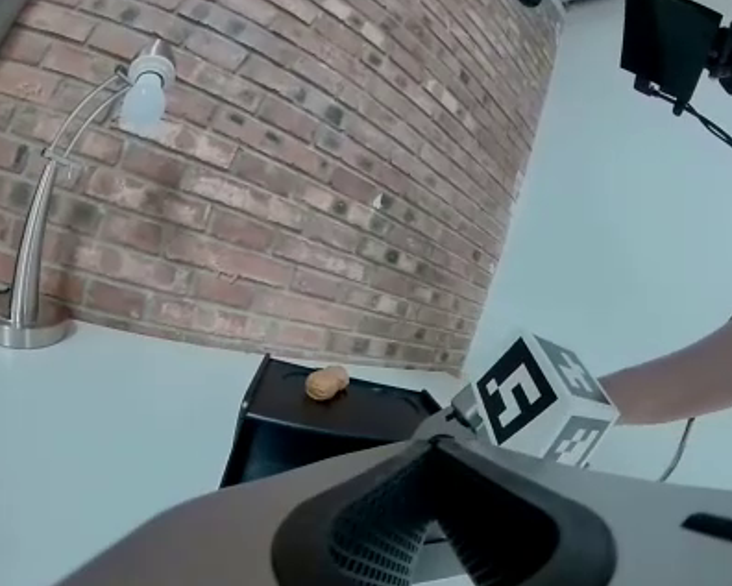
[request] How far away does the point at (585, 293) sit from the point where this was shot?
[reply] 65.8 centimeters
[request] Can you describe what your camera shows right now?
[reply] My gripper is in front of a black box-like object with a small tan item on top, with a metal lamp, a brick wall, a cube with black-and-white markers and part of someone's arm also in view.
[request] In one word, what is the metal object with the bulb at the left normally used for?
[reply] Lighting
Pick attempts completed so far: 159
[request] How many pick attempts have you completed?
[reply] 159 pick attempts
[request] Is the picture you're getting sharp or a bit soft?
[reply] It's a bit soft, with fine details slightly blurred.
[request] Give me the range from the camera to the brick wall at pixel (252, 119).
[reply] 48.8 centimeters
